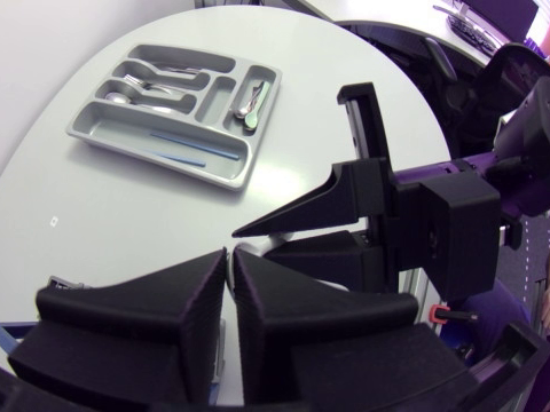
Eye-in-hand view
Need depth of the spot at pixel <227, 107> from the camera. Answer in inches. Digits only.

17

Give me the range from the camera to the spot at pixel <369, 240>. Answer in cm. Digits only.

15

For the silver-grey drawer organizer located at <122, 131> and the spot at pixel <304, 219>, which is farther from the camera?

silver-grey drawer organizer located at <122, 131>

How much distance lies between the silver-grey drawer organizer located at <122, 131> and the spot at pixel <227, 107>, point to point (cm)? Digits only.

22

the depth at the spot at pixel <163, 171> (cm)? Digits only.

41

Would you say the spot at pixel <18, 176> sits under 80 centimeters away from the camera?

yes

